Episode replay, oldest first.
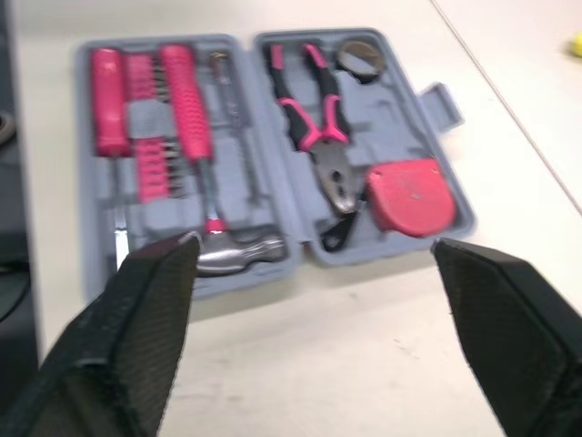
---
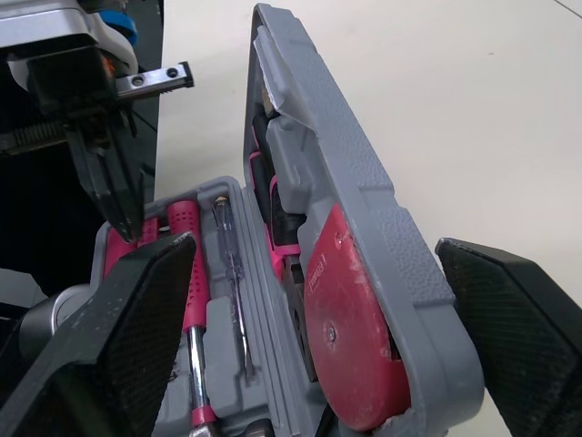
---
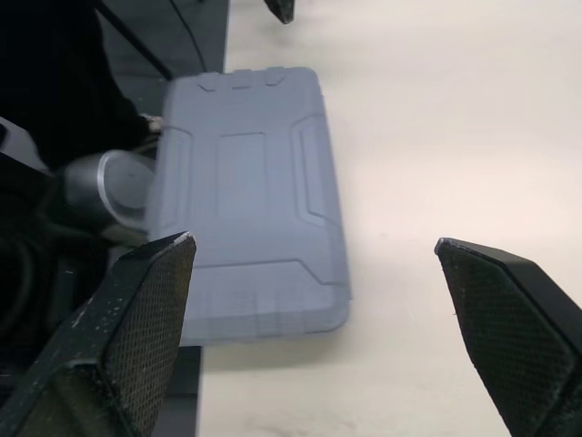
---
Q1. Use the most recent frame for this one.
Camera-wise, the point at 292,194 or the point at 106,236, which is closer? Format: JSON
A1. {"estimate": "point at 292,194"}

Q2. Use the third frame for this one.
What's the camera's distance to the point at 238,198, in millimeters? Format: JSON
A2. {"estimate_mm": 214}

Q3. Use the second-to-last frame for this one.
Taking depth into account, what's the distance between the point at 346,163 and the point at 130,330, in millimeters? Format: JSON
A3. {"estimate_mm": 64}

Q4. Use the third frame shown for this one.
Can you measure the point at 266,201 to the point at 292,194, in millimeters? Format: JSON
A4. {"estimate_mm": 16}

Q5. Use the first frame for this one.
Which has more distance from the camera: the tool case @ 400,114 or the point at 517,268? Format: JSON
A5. {"estimate": "tool case @ 400,114"}

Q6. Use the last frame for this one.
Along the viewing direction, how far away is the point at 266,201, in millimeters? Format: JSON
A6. {"estimate_mm": 212}

